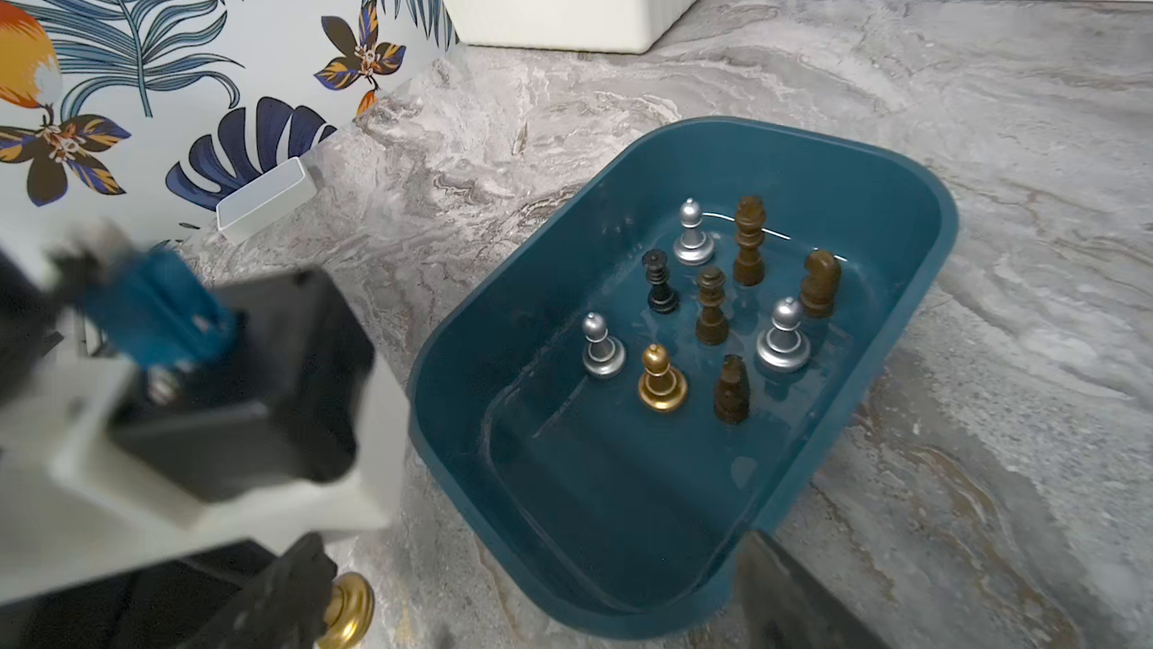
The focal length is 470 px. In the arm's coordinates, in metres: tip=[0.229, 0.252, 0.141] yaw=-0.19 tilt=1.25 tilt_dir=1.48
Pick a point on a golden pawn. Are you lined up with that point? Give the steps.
Golden pawn: pixel (662, 380)
Spot straight below the gripper: (599, 634)
Offset right in the picture ≈ 0.033 m
Offset up in the picture ≈ 0.109 m
Picture right, in the arm's axes = (cos(yaw), sin(yaw)) = (cos(-0.19), sin(-0.19)) = (0.982, -0.189)
Picture up, in the arm's axes = (-sin(yaw), cos(yaw)) = (0.189, 0.982)
Move = offset right * picture right + offset up * picture up = 0.033 * (0.982, -0.189) + 0.109 * (0.189, 0.982) = (0.053, 0.101) m
Goal = tip + move = (0.229, 0.252) + (0.053, 0.101) = (0.282, 0.353) m
Length of the move = sqrt(0.053^2 + 0.101^2) = 0.114 m
Lined up (within 0.02 m)? 0.114 >= 0.02, so no
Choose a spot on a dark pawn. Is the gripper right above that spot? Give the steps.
Dark pawn: pixel (662, 298)
Spot straight below the gripper: (599, 634)
Offset right in the picture ≈ 0.043 m
Offset up in the picture ≈ 0.165 m
Picture right, in the arm's axes = (cos(yaw), sin(yaw)) = (cos(-0.19), sin(-0.19)) = (0.982, -0.189)
Picture up, in the arm's axes = (-sin(yaw), cos(yaw)) = (0.189, 0.982)
Move = offset right * picture right + offset up * picture up = 0.043 * (0.982, -0.189) + 0.165 * (0.189, 0.982) = (0.073, 0.154) m
Goal = tip + move = (0.229, 0.252) + (0.073, 0.154) = (0.302, 0.406) m
Length of the move = sqrt(0.073^2 + 0.154^2) = 0.170 m
Lined up (within 0.02 m)? 0.170 >= 0.02, so no
